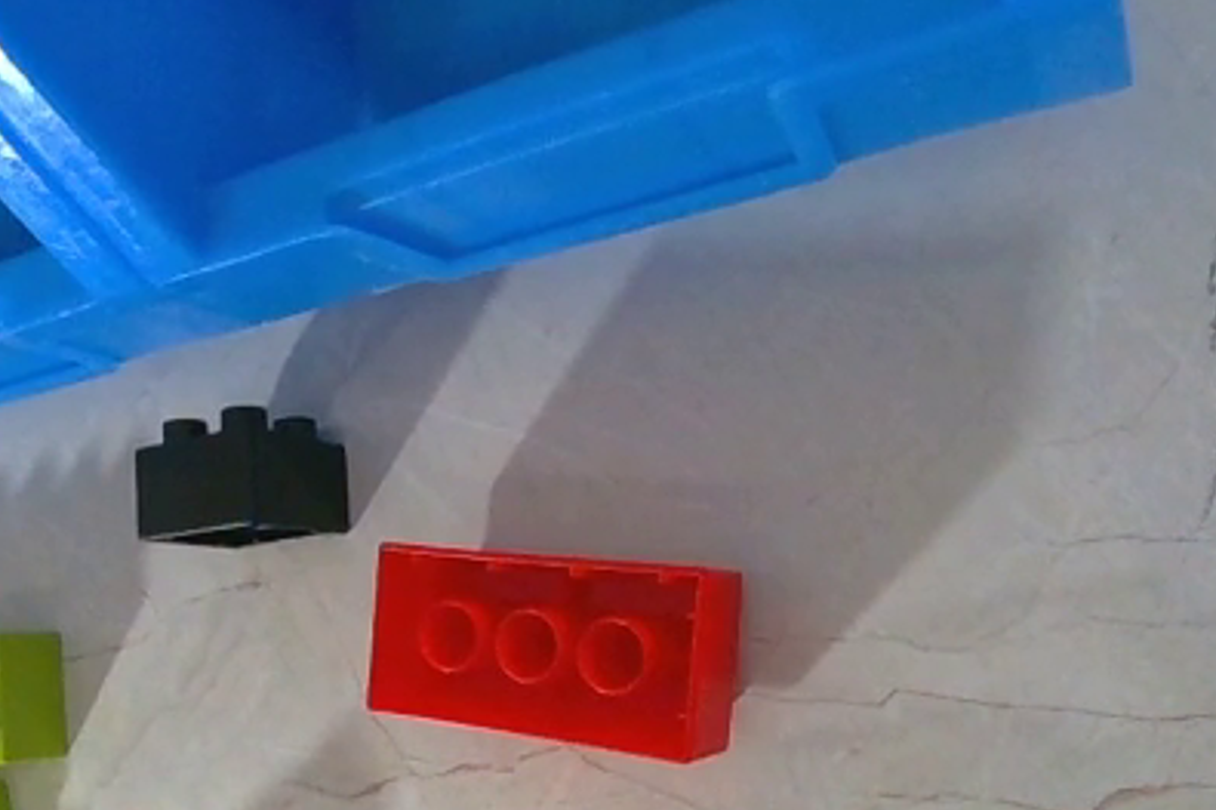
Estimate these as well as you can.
Jaw opening for the red lego near (598, 654) (centimeters)? Digits only.
=> 3.1
Depth reading at the red lego near (598, 654) (centimeters)? Digits only.
=> 20.4
Quick question, how long is the red lego near (598, 654) (centimeters)? Digits only.
=> 6.6
Depth to the blue bin near (269, 78), please. (in centimeters) Digits only.
=> 22.9
